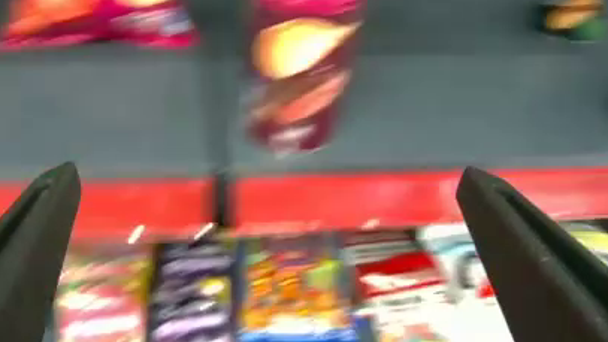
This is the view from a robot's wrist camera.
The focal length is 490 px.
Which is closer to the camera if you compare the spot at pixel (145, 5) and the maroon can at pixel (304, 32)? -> the maroon can at pixel (304, 32)
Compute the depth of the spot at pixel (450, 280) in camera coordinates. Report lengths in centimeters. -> 75.3 cm
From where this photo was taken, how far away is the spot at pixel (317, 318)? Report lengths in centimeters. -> 68.2 cm
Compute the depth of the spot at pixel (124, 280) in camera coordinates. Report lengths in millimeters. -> 670 mm
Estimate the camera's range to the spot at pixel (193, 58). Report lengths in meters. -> 0.425 m
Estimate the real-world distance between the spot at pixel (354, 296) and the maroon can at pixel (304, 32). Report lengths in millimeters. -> 526 mm
